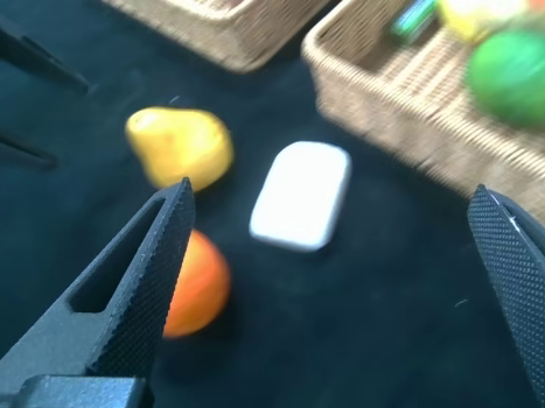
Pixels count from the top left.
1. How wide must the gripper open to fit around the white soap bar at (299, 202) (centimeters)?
Approx. 6.4 cm.
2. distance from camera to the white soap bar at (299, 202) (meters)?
Approx. 0.296 m.
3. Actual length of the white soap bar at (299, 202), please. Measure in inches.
Approx. 3.6 in.
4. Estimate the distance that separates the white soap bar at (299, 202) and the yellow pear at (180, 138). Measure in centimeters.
Approx. 11.0 cm.
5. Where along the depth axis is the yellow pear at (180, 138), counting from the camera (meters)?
Approx. 0.305 m.
